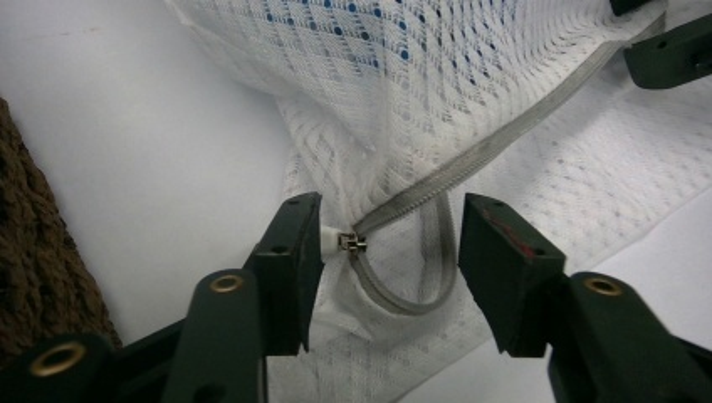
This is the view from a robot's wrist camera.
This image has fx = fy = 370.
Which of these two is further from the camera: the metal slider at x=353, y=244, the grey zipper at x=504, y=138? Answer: grey zipper
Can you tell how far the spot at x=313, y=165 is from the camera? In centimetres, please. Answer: 12.9
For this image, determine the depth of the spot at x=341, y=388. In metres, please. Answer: 0.108
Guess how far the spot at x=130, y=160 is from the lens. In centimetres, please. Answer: 14.7
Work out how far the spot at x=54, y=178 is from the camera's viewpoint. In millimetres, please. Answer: 145
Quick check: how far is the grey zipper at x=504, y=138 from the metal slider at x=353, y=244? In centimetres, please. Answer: 7.0
